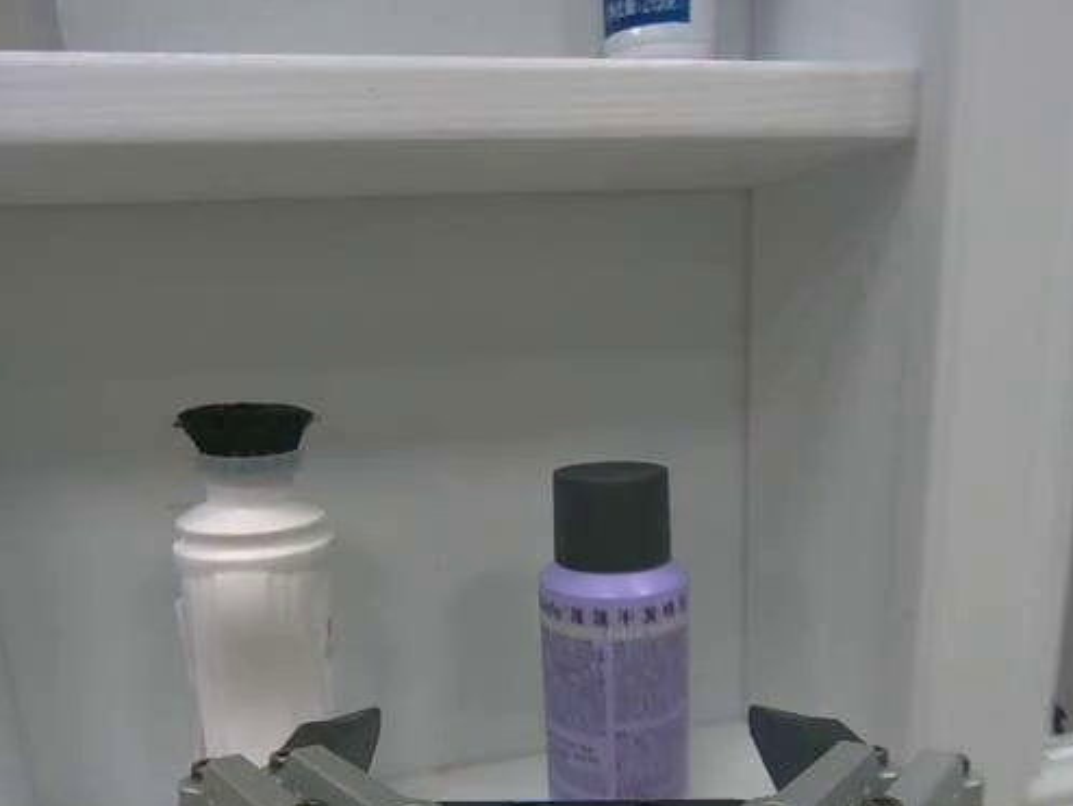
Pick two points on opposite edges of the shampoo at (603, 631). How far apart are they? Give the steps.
Real span ~ 4.3 cm
Endpoints: (541, 631), (687, 631)
Apparent span = 687 - 541 = 146 px
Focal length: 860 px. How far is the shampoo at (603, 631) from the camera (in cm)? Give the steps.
Depth = focal length * real span / apparent span = 860 * 4.3 / 146 = 25.3 cm
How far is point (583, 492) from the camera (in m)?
0.245
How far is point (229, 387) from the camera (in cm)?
28.3
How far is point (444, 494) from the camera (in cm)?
30.8
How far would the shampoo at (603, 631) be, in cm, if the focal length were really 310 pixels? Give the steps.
Depth = focal length * real span / apparent span = 310 * 4.3 / 146 = 9.1 cm
